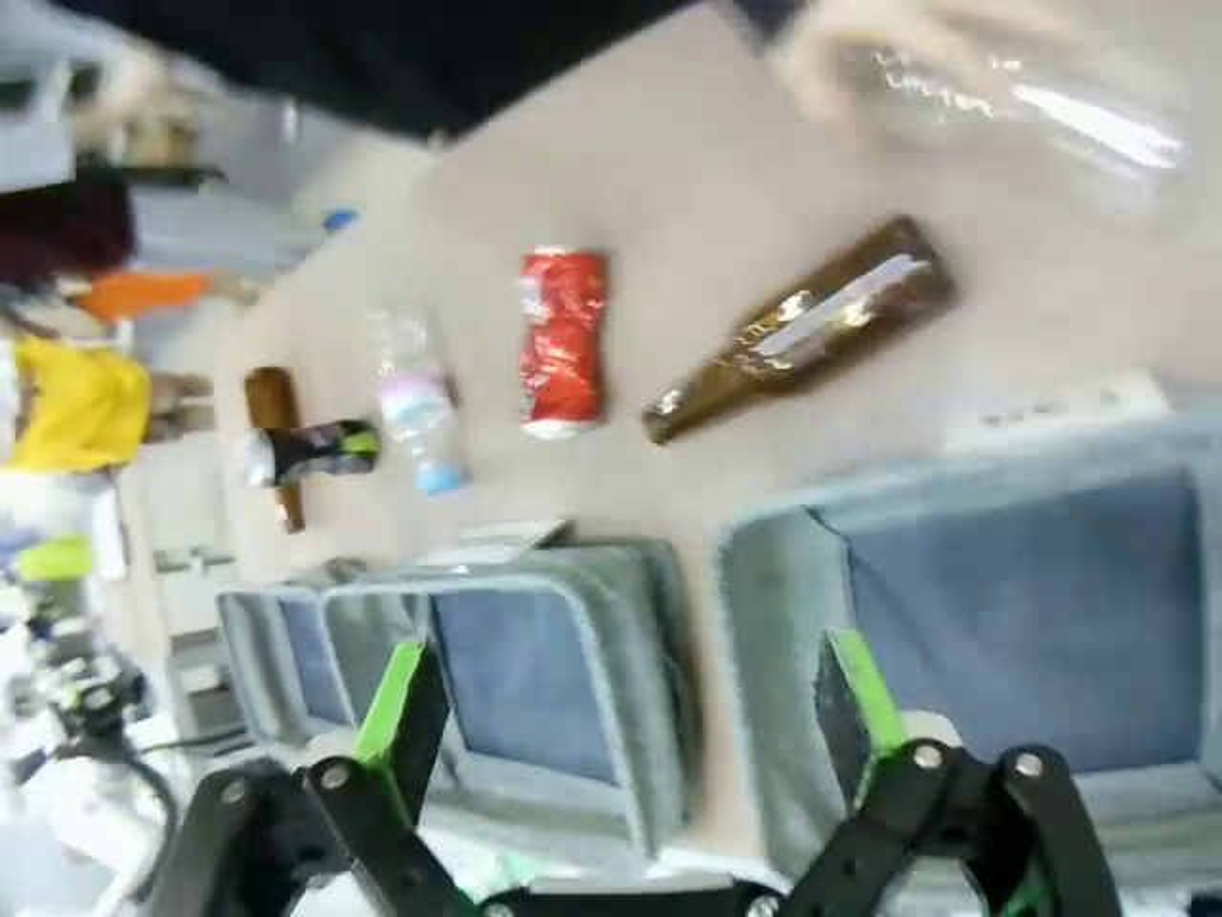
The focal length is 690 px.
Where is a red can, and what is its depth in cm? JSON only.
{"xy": [564, 339], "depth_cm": 45.0}
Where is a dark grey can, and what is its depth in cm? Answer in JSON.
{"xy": [316, 453], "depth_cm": 59.6}
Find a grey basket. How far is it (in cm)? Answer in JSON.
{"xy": [781, 558], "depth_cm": 37.7}
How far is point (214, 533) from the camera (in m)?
2.05
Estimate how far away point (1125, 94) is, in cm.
25.0
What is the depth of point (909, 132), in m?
0.33
